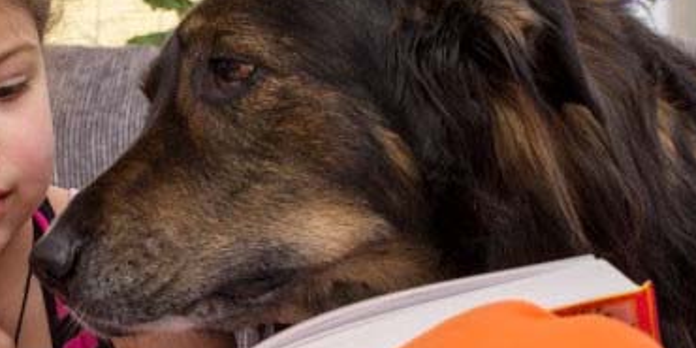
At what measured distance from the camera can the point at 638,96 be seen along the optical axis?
1533 millimetres

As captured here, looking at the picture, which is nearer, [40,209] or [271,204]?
[271,204]

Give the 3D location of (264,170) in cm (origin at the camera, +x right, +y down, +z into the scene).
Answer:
(-8, 0, 155)

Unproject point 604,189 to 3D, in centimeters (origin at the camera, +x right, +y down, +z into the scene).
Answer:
(23, 1, 147)

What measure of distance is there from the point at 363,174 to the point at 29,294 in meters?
0.50

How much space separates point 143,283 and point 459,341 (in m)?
0.70

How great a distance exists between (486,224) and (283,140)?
0.69 ft

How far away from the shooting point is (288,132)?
5.07 feet

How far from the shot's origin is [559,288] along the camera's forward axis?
40.7 inches

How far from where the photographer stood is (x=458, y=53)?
150cm

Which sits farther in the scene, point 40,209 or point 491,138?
point 40,209

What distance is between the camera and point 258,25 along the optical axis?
153cm

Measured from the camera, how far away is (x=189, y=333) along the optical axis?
5.84 ft

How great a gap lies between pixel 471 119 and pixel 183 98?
0.30 metres

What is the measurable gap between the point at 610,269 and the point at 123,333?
61 centimetres

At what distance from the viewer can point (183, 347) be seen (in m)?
1.78

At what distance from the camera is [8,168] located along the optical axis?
1560 mm

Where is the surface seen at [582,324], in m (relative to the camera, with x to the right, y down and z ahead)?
(0.13, 0.08, 0.90)

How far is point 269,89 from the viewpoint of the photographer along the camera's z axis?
1.54 metres

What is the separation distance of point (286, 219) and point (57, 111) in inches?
33.7

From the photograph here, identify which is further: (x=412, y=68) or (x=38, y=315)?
(x=38, y=315)
